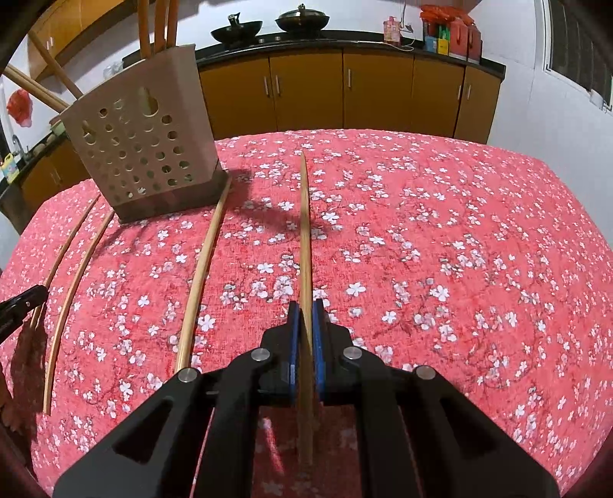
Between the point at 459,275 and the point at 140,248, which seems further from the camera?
the point at 140,248

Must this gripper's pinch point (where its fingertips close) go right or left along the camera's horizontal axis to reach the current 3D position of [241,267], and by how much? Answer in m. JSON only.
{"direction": "left", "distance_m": 0.044}

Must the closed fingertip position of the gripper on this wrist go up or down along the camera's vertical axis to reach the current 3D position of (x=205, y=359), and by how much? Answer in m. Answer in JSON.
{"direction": "down", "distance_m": 0.025}

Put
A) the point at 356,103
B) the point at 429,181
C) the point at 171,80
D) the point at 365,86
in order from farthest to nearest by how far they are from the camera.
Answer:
the point at 356,103 → the point at 365,86 → the point at 429,181 → the point at 171,80

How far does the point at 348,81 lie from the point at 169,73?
1.231m

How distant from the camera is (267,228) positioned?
175mm

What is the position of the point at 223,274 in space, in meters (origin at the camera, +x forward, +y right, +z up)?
(0.150, -0.055, -0.017)

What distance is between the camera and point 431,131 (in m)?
1.241

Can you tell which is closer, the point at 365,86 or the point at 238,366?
the point at 238,366

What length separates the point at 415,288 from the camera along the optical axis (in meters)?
0.134

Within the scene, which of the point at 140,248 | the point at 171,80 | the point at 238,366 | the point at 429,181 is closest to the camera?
the point at 238,366

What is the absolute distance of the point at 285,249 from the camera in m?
0.161

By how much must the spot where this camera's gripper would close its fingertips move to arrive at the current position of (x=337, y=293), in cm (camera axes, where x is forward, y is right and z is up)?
(0.7, 1.7, 1.0)

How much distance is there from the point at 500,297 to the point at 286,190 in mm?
194

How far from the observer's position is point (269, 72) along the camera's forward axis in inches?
37.17

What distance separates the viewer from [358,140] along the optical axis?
0.271m

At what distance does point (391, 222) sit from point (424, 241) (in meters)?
0.030

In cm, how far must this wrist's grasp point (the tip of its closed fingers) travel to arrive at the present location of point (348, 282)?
3.1

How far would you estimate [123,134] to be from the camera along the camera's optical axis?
5.08 inches

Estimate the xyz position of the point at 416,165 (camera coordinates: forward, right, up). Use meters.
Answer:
(0.231, 0.122, 0.093)

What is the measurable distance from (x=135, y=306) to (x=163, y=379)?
0.200 ft

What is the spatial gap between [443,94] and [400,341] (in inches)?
61.46

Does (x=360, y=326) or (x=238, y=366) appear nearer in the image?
(x=238, y=366)

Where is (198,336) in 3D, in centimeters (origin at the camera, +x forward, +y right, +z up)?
(12.1, -6.2, -5.1)

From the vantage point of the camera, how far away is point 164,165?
16.3 centimetres

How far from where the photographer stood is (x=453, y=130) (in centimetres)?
121.9

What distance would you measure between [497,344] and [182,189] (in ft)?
0.879
